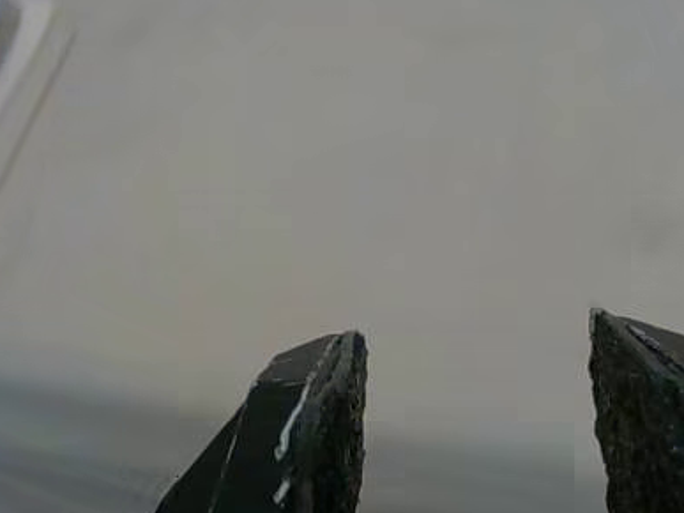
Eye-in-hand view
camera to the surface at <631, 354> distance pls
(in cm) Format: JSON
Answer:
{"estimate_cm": 9}
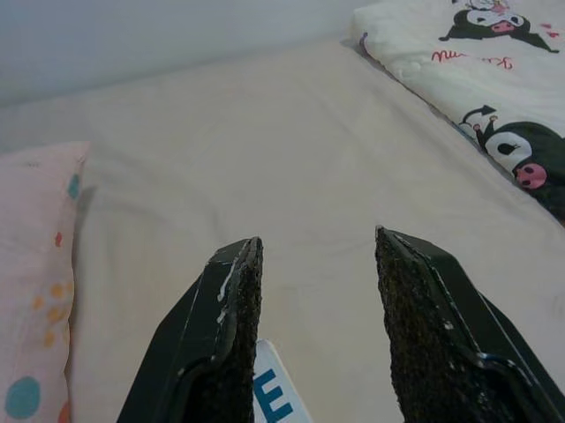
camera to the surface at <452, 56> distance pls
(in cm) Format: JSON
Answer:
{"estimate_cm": 67}
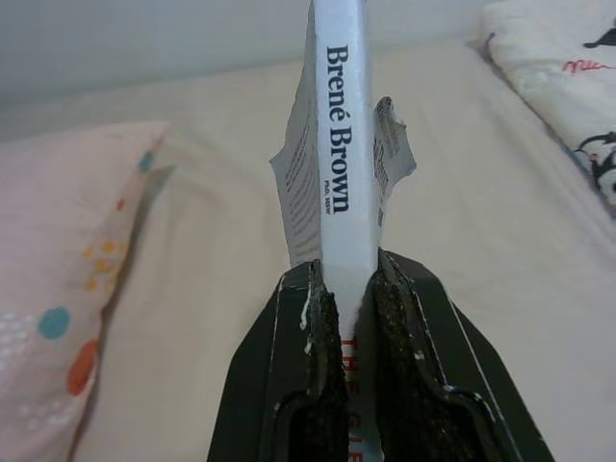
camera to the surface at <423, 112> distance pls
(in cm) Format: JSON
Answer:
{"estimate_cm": 66}
